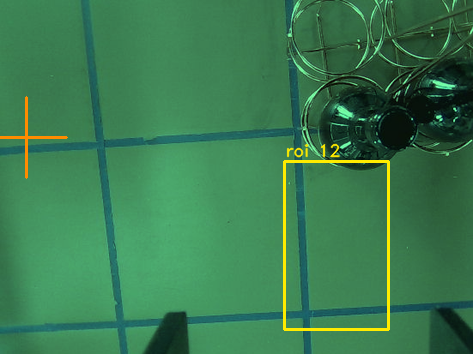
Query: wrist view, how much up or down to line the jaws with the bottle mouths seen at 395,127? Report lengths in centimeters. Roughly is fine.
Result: 8cm up
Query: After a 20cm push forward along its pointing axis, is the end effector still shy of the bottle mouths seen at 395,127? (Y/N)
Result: N
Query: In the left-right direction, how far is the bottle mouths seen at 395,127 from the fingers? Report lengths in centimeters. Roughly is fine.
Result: 6cm to the right
